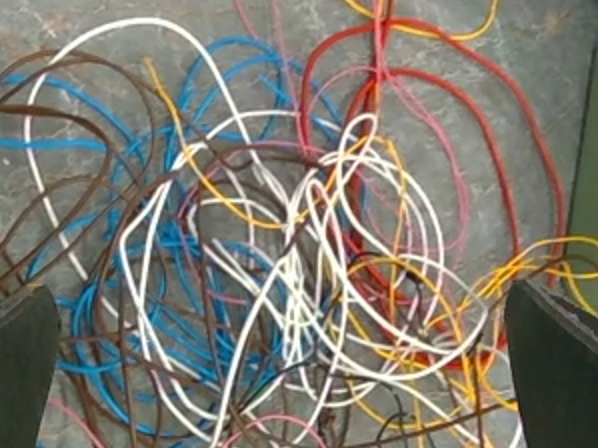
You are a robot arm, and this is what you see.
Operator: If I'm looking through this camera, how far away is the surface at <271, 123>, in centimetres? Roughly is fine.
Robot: Its depth is about 37 centimetres.
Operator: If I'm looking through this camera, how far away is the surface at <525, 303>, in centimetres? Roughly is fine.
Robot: Its depth is about 14 centimetres.
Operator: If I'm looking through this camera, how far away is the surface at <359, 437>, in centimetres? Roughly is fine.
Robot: Its depth is about 36 centimetres.
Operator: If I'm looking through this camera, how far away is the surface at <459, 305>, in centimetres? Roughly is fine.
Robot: Its depth is about 42 centimetres.
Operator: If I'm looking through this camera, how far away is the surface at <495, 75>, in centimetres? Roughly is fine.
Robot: Its depth is about 47 centimetres.
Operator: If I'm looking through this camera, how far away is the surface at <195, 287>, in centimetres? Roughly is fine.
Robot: Its depth is about 32 centimetres.
